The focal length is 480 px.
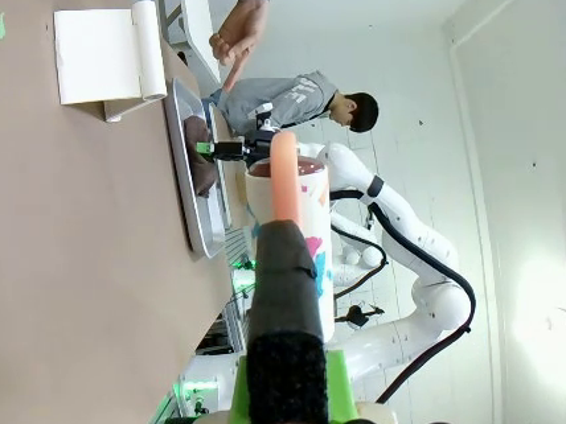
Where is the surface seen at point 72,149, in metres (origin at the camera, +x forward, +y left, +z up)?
(0.444, 0.210, 0.065)

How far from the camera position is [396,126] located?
4157 millimetres

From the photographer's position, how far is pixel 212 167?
3.340ft

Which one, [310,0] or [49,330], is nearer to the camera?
[49,330]

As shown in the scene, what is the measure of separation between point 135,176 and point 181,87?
0.395 m

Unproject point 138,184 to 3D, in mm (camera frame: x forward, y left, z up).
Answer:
(637, 199, 41)

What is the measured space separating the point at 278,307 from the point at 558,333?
136.08 inches

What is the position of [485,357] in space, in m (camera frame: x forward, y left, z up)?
(3.994, -1.883, -1.315)

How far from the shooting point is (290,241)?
0.471 ft

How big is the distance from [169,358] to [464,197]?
12.762 ft

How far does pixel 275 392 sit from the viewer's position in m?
0.097

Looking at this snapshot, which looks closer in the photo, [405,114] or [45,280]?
[45,280]

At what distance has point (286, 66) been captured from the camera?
4.238 metres

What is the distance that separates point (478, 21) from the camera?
3.515m

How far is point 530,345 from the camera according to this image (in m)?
3.282

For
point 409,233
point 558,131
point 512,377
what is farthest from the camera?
point 512,377

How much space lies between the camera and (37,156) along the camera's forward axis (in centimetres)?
37.2

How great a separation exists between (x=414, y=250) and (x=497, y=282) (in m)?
3.367

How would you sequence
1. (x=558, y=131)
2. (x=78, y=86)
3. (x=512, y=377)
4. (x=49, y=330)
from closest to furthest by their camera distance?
1. (x=49, y=330)
2. (x=78, y=86)
3. (x=558, y=131)
4. (x=512, y=377)

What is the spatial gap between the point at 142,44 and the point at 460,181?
13.149ft

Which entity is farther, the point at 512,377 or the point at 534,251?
the point at 512,377

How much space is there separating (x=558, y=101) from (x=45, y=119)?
118.77 inches

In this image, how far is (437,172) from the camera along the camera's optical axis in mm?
4112
